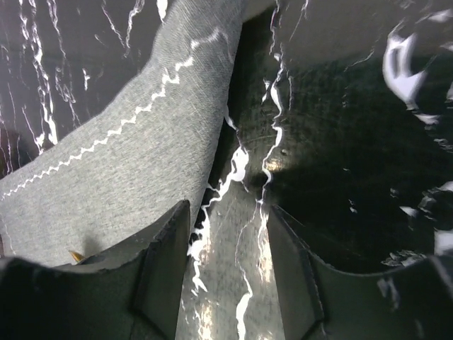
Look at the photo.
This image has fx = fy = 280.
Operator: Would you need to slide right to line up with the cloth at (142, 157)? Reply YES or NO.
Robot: NO.
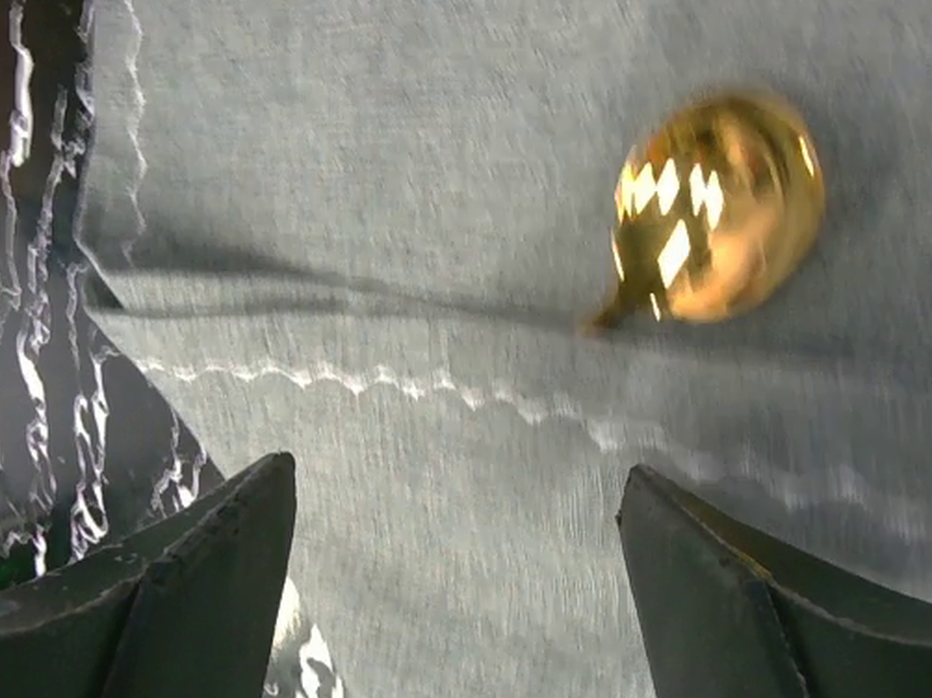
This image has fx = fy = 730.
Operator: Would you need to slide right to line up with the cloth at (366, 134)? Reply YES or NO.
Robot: NO.
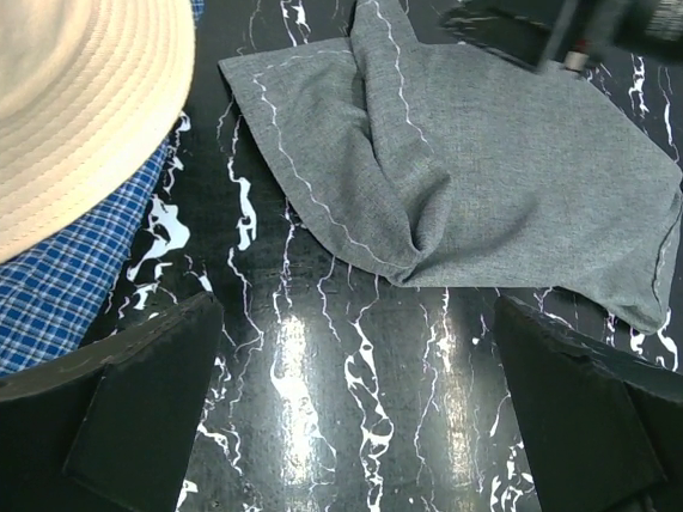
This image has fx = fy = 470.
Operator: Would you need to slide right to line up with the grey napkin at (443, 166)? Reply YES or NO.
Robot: YES.
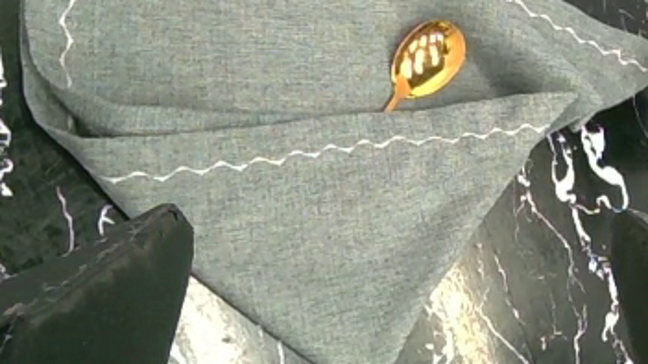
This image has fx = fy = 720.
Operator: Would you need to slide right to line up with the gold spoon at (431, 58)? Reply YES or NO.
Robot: YES.
